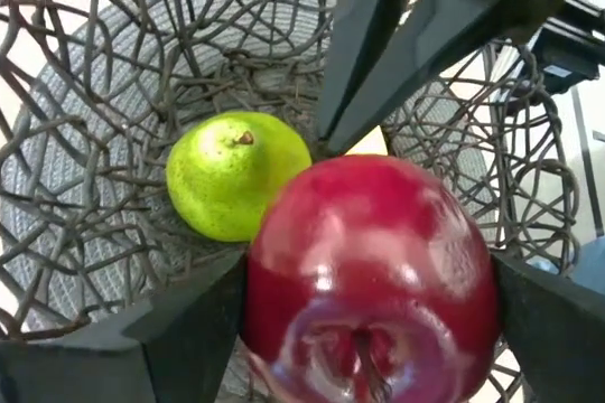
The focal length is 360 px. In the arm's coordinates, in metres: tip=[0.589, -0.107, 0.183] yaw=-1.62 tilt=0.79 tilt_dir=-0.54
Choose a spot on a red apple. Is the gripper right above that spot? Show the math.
Red apple: pixel (370, 279)
Going straight down, the gripper lands at: (369, 269)
Error right in the picture ≈ -0.015 m
Error up in the picture ≈ -0.007 m
Picture right, in the arm's axes = (cos(yaw), sin(yaw)) = (cos(-1.62), sin(-1.62)) = (-0.049, -0.999)
Picture up, in the arm's axes = (-sin(yaw), cos(yaw)) = (0.999, -0.049)
Move = error right × picture right + error up × picture up = -0.015 × (-0.049, -0.999) + (-0.007) × (0.999, -0.049) = (-0.006, 0.015) m
Goal = tip + move = (0.589, -0.107) + (-0.006, 0.015) = (0.583, -0.092) m
Length of the move = √((-0.006)² + 0.015²) = 0.016 m
Lined up (within 0.02 m)? 0.016 < 0.02, so yes
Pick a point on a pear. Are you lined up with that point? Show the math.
Pear: pixel (236, 174)
Going straight down, the gripper lands at: (369, 269)
Error right in the picture ≈ -0.033 m
Error up in the picture ≈ 0.051 m
Picture right, in the arm's axes = (cos(yaw), sin(yaw)) = (cos(-1.62), sin(-1.62)) = (-0.049, -0.999)
Picture up, in the arm's axes = (-sin(yaw), cos(yaw)) = (0.999, -0.049)
Move = error right × picture right + error up × picture up = -0.033 × (-0.049, -0.999) + 0.051 × (0.999, -0.049) = (0.053, 0.030) m
Goal = tip + move = (0.589, -0.107) + (0.053, 0.030) = (0.642, -0.077) m
Length of the move = √(0.053² + 0.030²) = 0.061 m
Lined up (within 0.02 m)? 0.061 ≥ 0.02, so no
